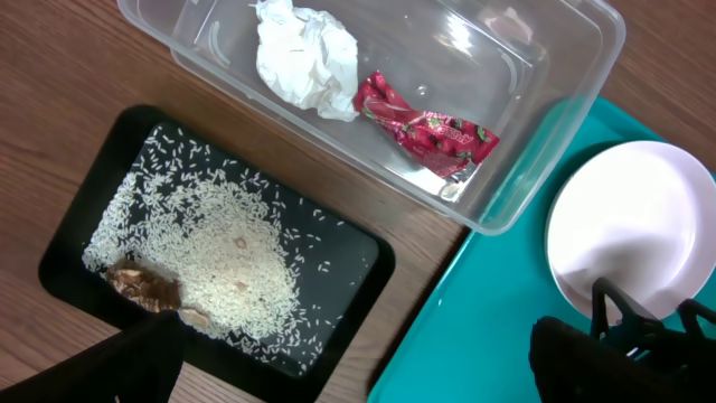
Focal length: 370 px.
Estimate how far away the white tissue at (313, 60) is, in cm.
31.1
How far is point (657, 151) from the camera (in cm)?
35.7
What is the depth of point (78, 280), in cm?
34.5
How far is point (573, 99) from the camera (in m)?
0.273
